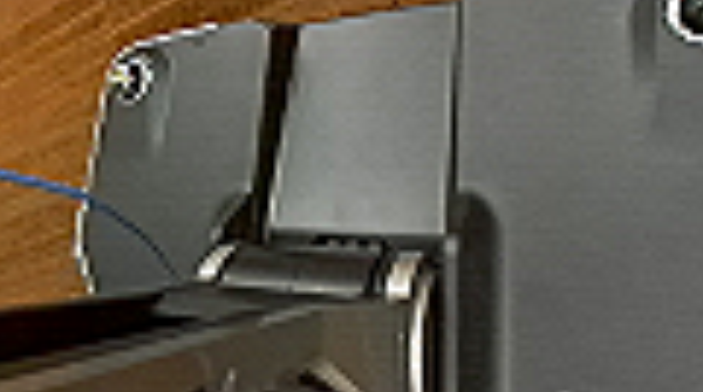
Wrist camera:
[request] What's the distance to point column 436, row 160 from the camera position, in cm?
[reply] I'd estimate 45.8 cm.
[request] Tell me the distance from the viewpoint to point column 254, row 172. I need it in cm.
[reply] It's roughly 51.4 cm from the lens.
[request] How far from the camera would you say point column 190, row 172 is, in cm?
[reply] The camera is 53.7 cm from point column 190, row 172.
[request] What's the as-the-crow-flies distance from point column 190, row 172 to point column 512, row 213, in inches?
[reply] roughly 12.5 in
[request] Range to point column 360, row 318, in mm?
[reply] About 306 mm from the camera.
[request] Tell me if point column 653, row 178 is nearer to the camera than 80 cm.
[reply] yes
